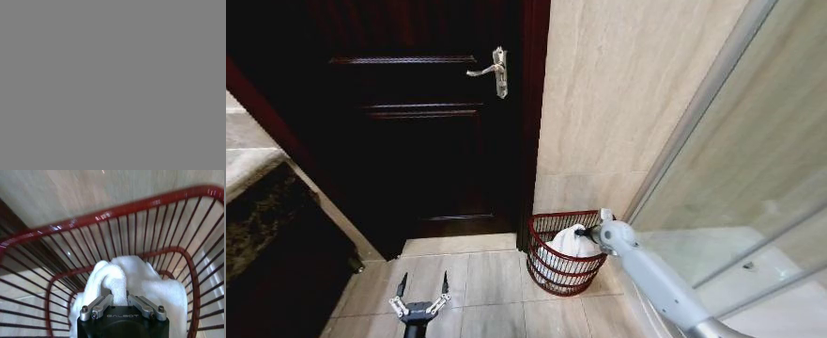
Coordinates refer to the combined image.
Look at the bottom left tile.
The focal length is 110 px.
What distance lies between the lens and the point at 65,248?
321 millimetres

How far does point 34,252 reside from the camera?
29.1cm

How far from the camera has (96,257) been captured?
0.366 m

